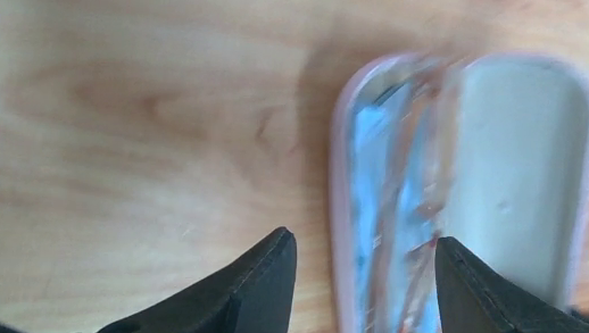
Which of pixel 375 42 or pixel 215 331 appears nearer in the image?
pixel 215 331

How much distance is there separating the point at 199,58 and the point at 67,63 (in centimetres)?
3.9

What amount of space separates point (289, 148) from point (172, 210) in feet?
0.16

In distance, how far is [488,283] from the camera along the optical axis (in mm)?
97

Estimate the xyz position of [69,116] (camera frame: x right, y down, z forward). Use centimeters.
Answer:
(-6.6, -1.5, 15.9)

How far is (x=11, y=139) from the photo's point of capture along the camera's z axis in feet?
0.51

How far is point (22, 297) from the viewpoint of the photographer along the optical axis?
6.61 inches

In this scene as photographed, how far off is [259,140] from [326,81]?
0.04 m

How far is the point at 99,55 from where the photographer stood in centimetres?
15.7

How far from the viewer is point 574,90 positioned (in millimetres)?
183

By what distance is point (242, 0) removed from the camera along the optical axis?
0.564 ft

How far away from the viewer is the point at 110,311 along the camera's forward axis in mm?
183

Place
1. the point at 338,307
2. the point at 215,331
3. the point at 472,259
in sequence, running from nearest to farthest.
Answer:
the point at 215,331, the point at 472,259, the point at 338,307

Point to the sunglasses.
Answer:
(400, 213)

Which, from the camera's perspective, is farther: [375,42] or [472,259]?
[375,42]

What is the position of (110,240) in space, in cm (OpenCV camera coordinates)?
(-6.1, 2.5, 17.5)

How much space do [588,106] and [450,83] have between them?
5.9cm

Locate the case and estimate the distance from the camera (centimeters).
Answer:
[519,166], 20.2 centimeters

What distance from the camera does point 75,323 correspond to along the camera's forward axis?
178 millimetres
